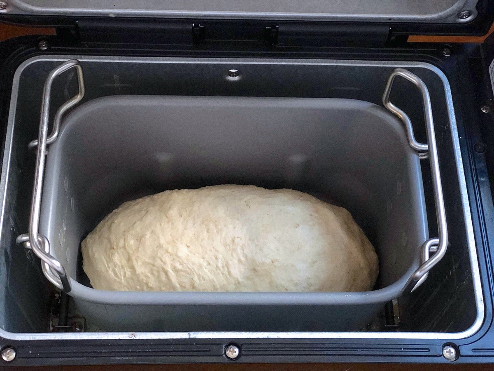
**what length is the bread machine bucket
Answer in a sentence.**
At its longest, the bread machine bucket measures roughly 25.7cm.

**How long is it, the risen dough ball? Answer in a sentence.**
A ruler laid along the risen dough ball would read about 18.0cm.

**Please determine how far apart the risen dough ball at pixel (230, 244) and the bread machine bucket at pixel (234, 155) are. Answer in a sentence.**
The 3D distance between the risen dough ball at pixel (230, 244) and the bread machine bucket at pixel (234, 155) comes to 6.9cm.

**Need the closer of the wire handle of pan at pixel (41, 146) and the bread machine bucket to the camera. Answer in a sentence.**
Of the wire handle of pan at pixel (41, 146) and the bread machine bucket, the lower depth value goes to the wire handle of pan.

**How much does the wire handle of pan at pixel (41, 146) measure along its longest side? Answer in a sentence.**
The estimated length of the wire handle of pan at pixel (41, 146) is 11.7cm.

